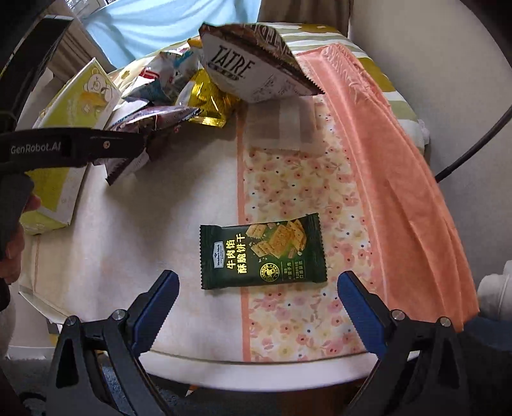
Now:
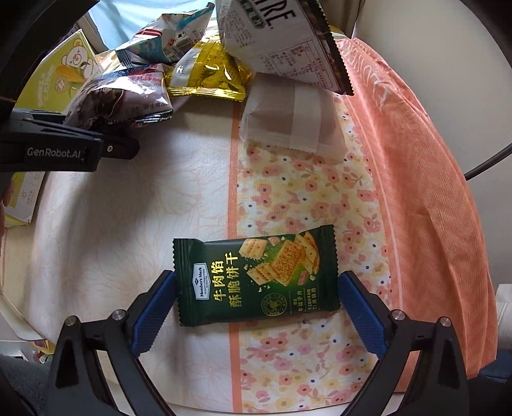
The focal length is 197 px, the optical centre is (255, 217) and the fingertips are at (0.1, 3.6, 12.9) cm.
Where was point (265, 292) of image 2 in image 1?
[263, 262]
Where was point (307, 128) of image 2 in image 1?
[290, 133]
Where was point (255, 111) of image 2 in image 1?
[251, 124]
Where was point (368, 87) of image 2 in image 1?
[346, 88]
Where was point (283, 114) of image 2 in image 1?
[272, 124]
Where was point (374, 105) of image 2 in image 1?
[351, 103]
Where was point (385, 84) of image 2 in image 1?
[356, 85]
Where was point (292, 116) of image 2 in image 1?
[278, 125]
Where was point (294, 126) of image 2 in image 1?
[281, 132]
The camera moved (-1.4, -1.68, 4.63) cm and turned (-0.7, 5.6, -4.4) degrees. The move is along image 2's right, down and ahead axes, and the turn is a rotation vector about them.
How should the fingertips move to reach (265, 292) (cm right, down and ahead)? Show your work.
Same point in image 1: (263, 262)
Lens distortion: too large to triangulate
Depth by eye ≈ 10.6 cm
Right of the camera ≈ 0.6 cm
Down from the camera ≈ 4.2 cm
Offset = (right, down, depth) − fingertips = (0.6, 4.2, 10.6) − (0.1, 3.6, 12.9) = (0.5, 0.6, -2.3) cm
If I closed now, would that point be between the fingertips? yes
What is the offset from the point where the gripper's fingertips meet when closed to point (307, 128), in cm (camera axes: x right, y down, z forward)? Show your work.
Same point in image 1: (290, 133)
Lens distortion: significant, but it mostly cancels in the depth
Corrected for the turn = (290, 133) rotated by (0.7, -5.6, 4.4) degrees = (277, 134)
Shift in x = 277 − 307 = -30 px
Pixels from centre = 277 − 255 = 22 px
Depth = (focal length × move right − pixels from centre × move ahead) / shift = (197 × (-1.4) − 22 × 4.63) / (-30) = (-275.8 − 101.86) / (-30) = -377.66 / (-30) = 12.6 cm
Right of the camera ≈ 3.7 cm
Down from the camera ≈ -6.4 cm
Offset = (right, down, depth) − fingertips = (3.7, -6.4, 12.6) − (0.1, 3.6, 12.9) = (3.6, -10.0, -0.3) cm
If I closed now, would that point be between the fingertips? no
